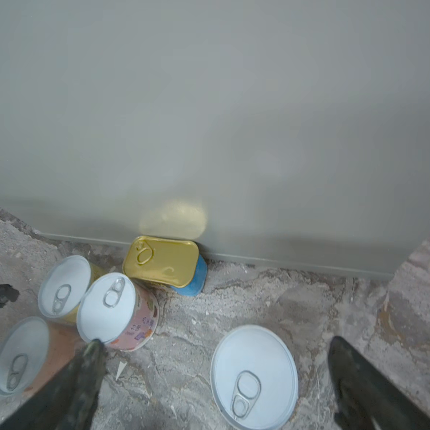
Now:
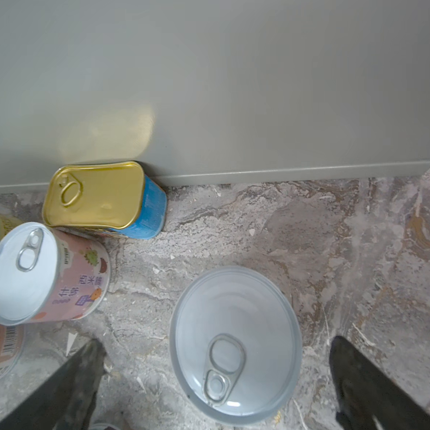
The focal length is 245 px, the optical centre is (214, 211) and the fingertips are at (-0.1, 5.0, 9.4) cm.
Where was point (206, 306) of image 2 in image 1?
[237, 349]
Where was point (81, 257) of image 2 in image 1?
[145, 303]
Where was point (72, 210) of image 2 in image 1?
[144, 268]
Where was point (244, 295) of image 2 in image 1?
[263, 346]
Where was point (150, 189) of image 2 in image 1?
[199, 261]
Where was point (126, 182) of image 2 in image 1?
[185, 255]
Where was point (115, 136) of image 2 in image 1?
[179, 222]
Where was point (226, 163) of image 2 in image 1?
[254, 250]
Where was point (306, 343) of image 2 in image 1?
[302, 395]
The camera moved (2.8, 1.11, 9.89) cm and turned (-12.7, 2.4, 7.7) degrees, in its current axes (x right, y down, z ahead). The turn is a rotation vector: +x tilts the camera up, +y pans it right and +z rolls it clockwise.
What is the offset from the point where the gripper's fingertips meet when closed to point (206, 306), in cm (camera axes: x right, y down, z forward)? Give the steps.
In image 1: (237, 349)
Lens distortion: small
Corrected for the turn = (237, 349) rotated by (12.7, -2.4, -7.7) degrees = (238, 281)
Shift in x = 238 - 206 = 32 px
Pixels from centre = 238 - 214 = 24 px
Depth = (focal length × move right - pixels from centre × move ahead) / shift = (245 × 2.8 - 24 × 9.89) / 32 = (686 - 237.36) / 32 = 448.64 / 32 = 14.0 cm
Right of the camera ≈ -0.5 cm
Down from the camera ≈ 5.1 cm
From the fingertips = (right, down, depth) - fingertips = (-0.5, 5.1, 14.0) - (-0.1, 5.0, 9.4) = (-0.4, 0.1, 4.6) cm
Between the fingers? no
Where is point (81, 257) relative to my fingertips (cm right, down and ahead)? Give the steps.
In image 1: (145, 303)
Lens distortion: small
Corrected for the turn = (145, 303) rotated by (12.7, -2.4, -7.7) degrees = (147, 254)
Shift in x = 147 - 81 = 66 px
Pixels from centre = 147 - 214 = -67 px
Depth = (focal length × move right - pixels from centre × move ahead) / shift = (245 × 2.8 - (-67) × 9.89) / 66 = (686 - (-662.63)) / 66 = 1348.63 / 66 = 20.4 cm
Right of the camera ≈ -11.0 cm
Down from the camera ≈ 3.6 cm
From the fingertips = (right, down, depth) - fingertips = (-11.0, 3.6, 20.4) - (-0.1, 5.0, 9.4) = (-10.9, -1.4, 11.0) cm
Between the fingers? no
